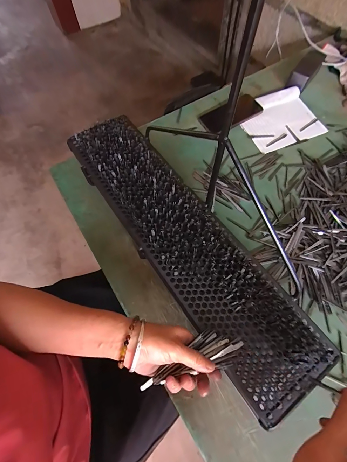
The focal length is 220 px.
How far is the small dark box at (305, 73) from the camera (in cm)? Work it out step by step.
Endpoints: (315, 50), (285, 88)
Real size: about 13.8 cm
Size in pixels = sqrt((315 - 285)^2 + (88 - 50)^2) = 48 px
Depth = focal length * real size / size in pixels = 220 * 13.8 / 48 = 63.2 cm
